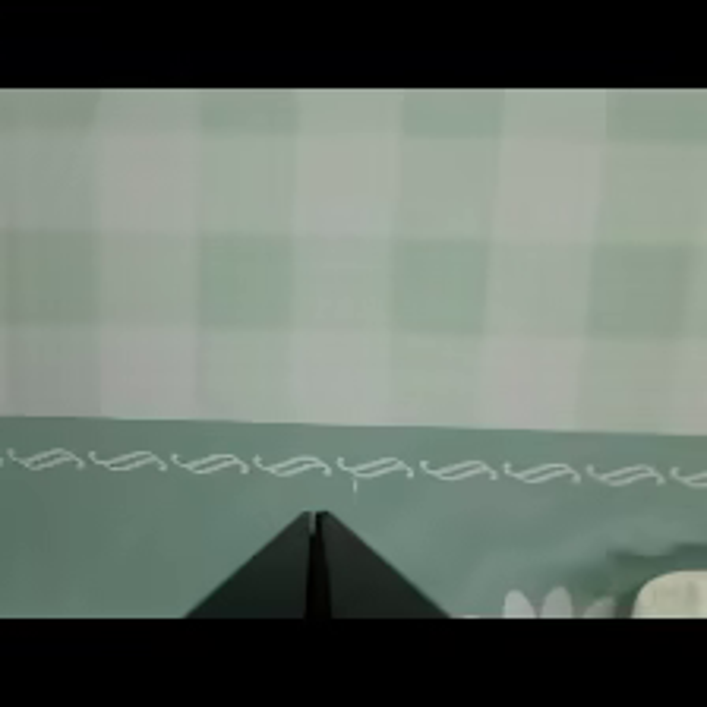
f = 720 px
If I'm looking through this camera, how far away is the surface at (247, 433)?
around 32.5 cm
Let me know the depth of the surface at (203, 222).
around 30.8 cm
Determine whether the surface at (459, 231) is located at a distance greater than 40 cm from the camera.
no
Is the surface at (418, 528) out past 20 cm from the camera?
yes
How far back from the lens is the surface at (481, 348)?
around 32.0 cm
